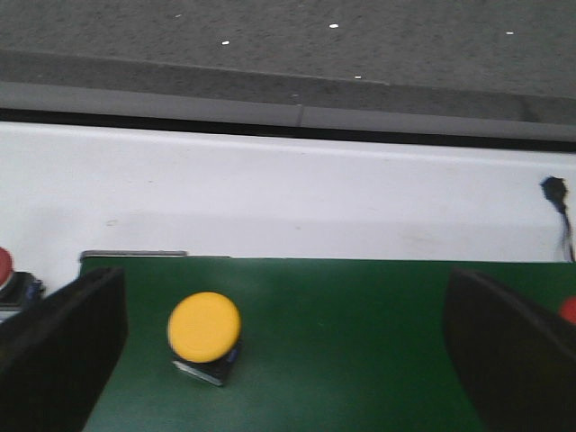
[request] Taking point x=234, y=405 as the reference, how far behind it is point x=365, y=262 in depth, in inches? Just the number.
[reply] 2.5
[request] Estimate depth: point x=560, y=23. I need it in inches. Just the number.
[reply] 20.3
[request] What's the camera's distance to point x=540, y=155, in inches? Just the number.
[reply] 20.7
